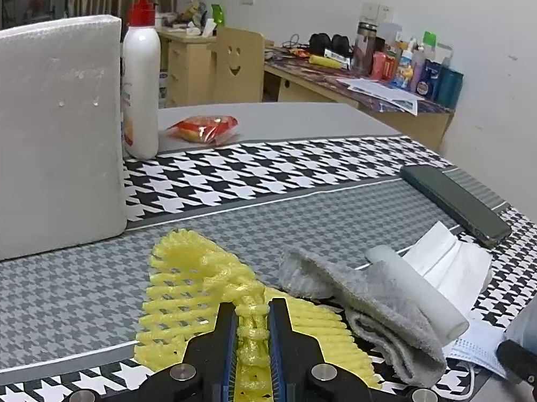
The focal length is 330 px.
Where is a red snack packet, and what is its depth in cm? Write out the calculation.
Pixel: (196, 130)
Edges: (168, 130), (234, 130)
Apparent size = 234 − 168 = 66 px
Real size ≈ 8.3 cm
Depth = focal length × real size / apparent size = 330 × 8.3 / 66 = 41.5 cm
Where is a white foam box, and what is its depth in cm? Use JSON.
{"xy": [7, 127], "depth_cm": 15.1}
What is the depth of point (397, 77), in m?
1.062
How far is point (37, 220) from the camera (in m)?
0.198
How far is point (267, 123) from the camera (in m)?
0.483
